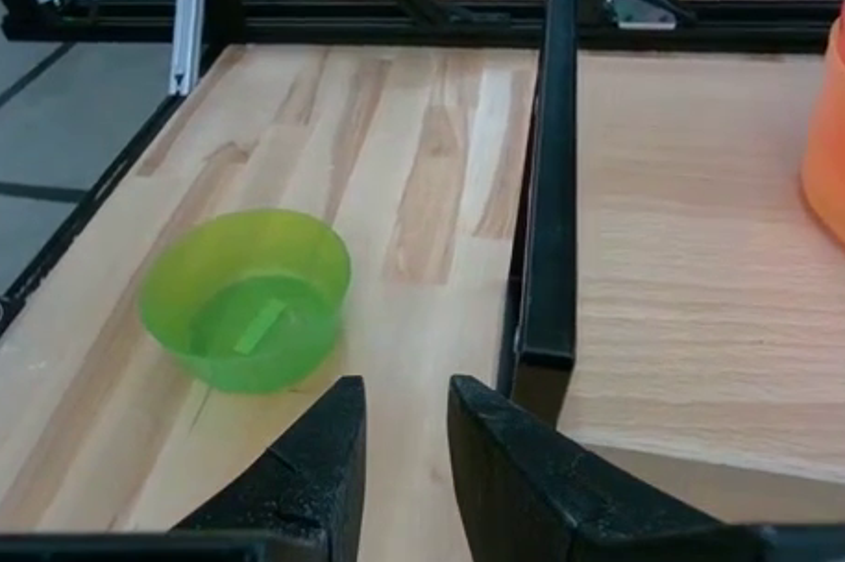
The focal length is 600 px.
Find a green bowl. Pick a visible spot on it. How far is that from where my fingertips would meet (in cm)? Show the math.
Where the fingertips would meet: pixel (419, 413), depth: about 10.9 cm
Green bowl: pixel (246, 281), depth: about 39.7 cm
Forward = object depth - fingertip depth = 39.7 - 10.9 = 28.8 cm
Right of the fingertips: about -8.5 cm
Down from the fingertips: about -3.8 cm
Distance = sqrt(forward^2 + right^2 + down^2) = sqrt(28.8^2 + (-8.5)^2 + (-3.8)^2) = 30.3 cm
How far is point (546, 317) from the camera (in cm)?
12.7
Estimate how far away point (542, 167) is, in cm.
16.2
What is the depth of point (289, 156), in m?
0.50
